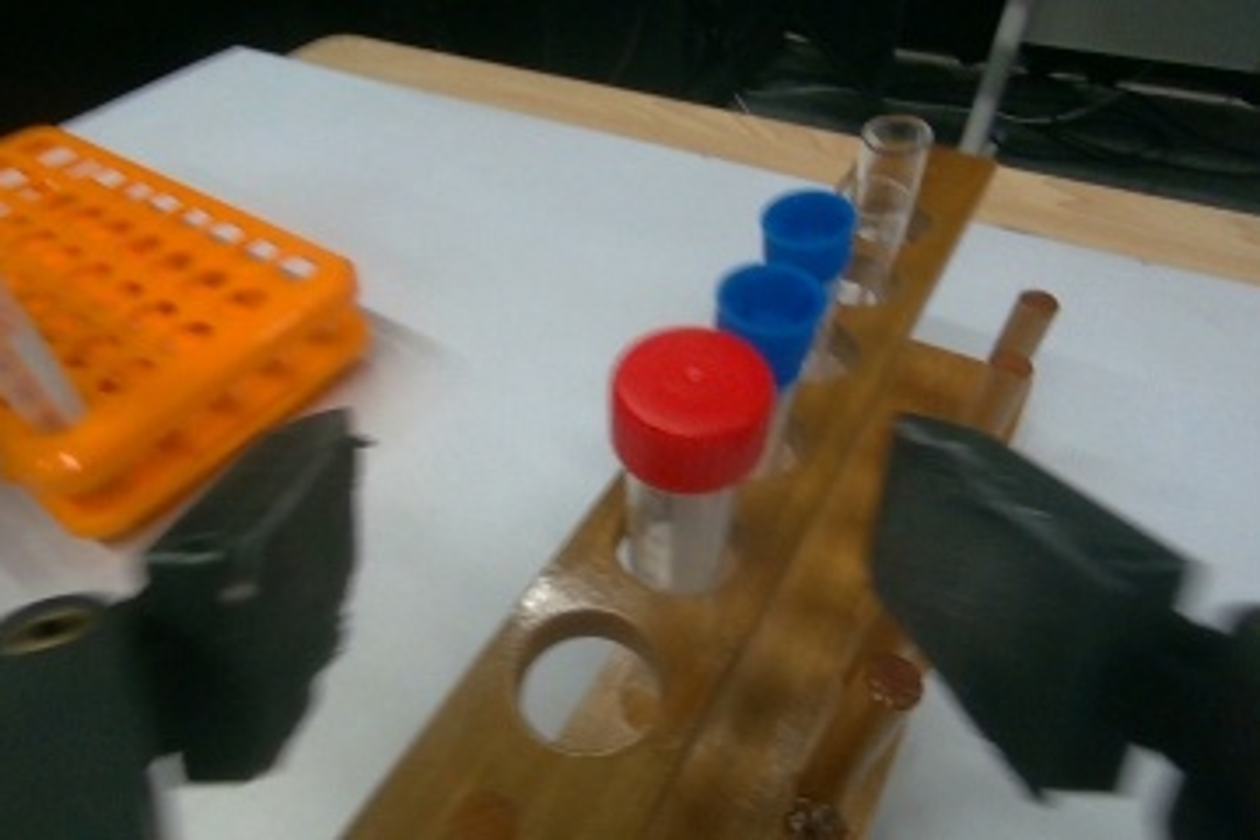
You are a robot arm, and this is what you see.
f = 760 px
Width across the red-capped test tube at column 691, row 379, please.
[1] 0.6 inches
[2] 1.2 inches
1
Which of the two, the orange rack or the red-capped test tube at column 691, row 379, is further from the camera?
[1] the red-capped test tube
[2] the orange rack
2
